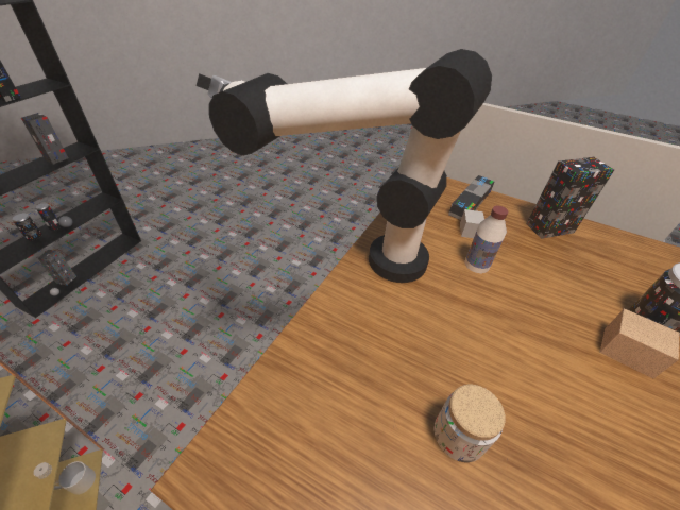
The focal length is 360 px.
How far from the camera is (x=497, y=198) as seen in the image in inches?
40.05

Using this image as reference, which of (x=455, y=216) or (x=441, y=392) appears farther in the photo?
(x=455, y=216)

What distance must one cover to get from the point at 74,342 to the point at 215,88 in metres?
1.598

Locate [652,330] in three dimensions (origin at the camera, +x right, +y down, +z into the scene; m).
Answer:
(0.542, 0.132, 0.618)

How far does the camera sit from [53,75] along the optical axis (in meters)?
1.587

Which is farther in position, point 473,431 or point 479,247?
point 479,247

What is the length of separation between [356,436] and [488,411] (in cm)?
19.3

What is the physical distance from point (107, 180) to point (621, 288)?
7.372 ft

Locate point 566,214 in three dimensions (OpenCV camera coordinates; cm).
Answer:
(54.0, -9.7, 85.0)

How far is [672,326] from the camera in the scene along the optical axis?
25.47 inches

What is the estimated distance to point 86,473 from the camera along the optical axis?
1.234 meters

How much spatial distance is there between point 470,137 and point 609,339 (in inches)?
29.91

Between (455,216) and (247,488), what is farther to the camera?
(455,216)

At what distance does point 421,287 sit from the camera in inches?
29.78

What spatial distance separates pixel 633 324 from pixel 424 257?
1.252ft

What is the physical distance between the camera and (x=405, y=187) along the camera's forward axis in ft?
2.024

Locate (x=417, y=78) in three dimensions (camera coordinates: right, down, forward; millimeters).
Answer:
(108, -249, 502)

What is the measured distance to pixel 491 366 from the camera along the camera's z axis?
62.8 cm

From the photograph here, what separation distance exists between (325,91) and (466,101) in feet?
0.670

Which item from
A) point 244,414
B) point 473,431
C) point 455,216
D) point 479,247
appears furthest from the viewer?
point 455,216

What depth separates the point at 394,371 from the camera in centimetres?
61.3

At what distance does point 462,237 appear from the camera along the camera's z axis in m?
0.883

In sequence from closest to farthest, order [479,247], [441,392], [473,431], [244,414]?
[473,431], [244,414], [441,392], [479,247]
